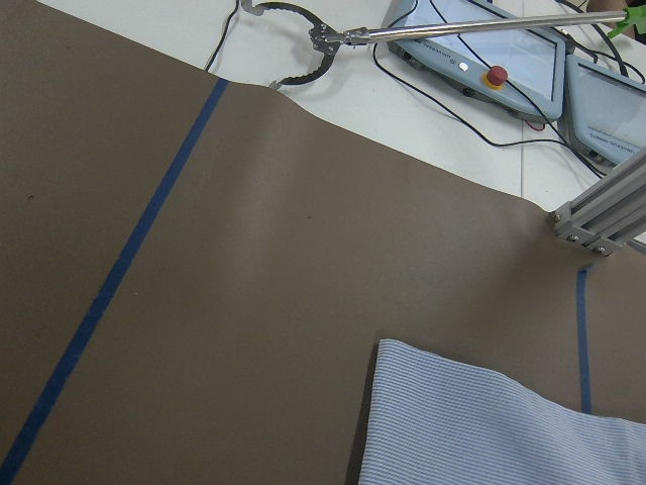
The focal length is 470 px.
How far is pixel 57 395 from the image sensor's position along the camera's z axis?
0.288 meters

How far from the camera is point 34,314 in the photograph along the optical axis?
0.306 meters

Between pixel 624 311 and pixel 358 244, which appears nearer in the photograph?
pixel 358 244

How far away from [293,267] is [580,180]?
54.0 centimetres

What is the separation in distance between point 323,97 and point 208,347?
41.1 cm

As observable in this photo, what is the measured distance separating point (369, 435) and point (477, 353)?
0.122m

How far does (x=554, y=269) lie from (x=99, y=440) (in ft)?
1.361

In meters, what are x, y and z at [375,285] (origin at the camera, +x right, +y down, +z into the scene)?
(0.044, 0.034, 0.394)

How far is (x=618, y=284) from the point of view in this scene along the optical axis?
47.9cm

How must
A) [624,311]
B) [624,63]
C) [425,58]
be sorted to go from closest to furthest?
[624,311]
[425,58]
[624,63]

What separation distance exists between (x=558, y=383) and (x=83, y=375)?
1.218 feet

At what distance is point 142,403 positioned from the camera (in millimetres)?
300

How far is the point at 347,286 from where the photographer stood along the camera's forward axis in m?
0.385

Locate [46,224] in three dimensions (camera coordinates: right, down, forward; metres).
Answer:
(-0.198, -0.015, 0.336)

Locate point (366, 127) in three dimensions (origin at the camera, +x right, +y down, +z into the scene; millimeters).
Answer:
(58, -157, 627)

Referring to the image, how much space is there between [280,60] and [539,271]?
42.7 cm

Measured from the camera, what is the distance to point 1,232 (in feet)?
1.062

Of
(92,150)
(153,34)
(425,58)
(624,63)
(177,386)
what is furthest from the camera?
(624,63)

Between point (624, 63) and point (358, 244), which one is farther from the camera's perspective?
point (624, 63)

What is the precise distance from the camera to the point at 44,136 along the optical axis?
367 mm

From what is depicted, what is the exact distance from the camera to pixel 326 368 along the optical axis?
34.7cm

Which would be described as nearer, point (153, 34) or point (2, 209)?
point (2, 209)

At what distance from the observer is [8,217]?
33.0 cm
